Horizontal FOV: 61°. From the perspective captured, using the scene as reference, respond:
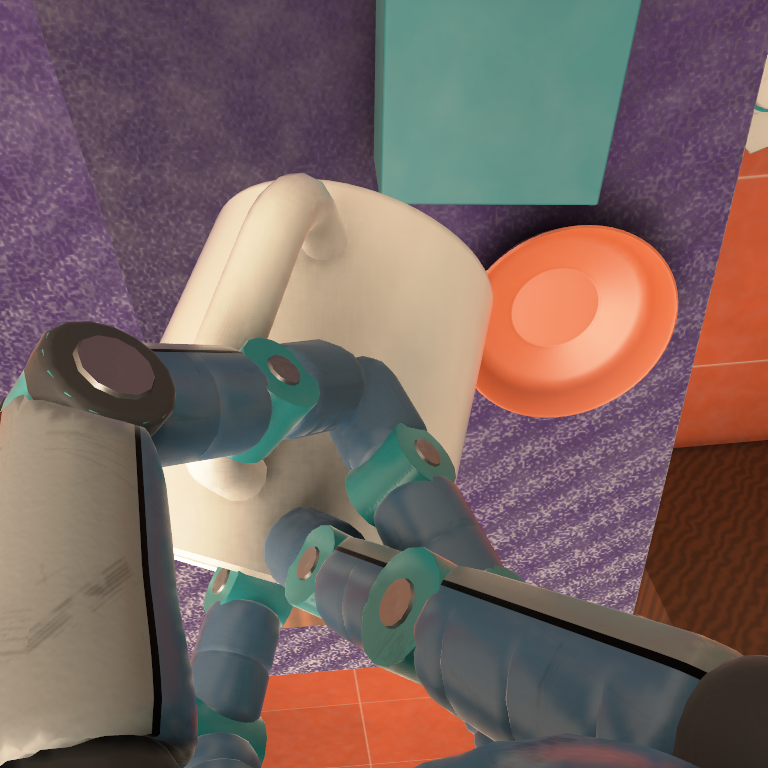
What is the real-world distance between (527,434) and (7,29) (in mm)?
535

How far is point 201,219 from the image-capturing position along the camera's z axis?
50.7 centimetres

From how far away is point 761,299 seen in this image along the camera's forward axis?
4.212 ft

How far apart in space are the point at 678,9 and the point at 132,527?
0.519 metres

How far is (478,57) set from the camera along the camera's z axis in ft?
1.183

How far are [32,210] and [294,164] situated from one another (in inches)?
8.13

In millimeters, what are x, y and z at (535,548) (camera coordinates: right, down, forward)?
(176, 191, 747)

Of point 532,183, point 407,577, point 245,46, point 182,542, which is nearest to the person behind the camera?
point 407,577

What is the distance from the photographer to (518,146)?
1.278ft

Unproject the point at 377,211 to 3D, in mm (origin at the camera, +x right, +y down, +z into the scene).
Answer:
(-2, -42, 155)

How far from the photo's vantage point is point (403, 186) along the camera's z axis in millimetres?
399

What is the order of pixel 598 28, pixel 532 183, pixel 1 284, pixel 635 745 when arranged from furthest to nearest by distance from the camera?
1. pixel 1 284
2. pixel 532 183
3. pixel 598 28
4. pixel 635 745

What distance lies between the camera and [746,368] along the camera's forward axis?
54.26 inches

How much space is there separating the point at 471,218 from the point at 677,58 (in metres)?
0.180

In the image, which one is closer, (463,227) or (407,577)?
(407,577)

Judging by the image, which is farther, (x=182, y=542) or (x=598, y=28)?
(x=598, y=28)

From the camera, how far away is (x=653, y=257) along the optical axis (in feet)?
1.637

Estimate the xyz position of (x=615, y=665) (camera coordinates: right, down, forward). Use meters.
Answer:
(0.018, 0.022, 0.051)

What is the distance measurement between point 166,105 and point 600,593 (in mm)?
711

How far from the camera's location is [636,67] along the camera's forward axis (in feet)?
1.511

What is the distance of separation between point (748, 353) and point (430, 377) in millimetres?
1423

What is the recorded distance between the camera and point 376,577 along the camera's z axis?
0.279 feet

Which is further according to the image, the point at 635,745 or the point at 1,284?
the point at 1,284
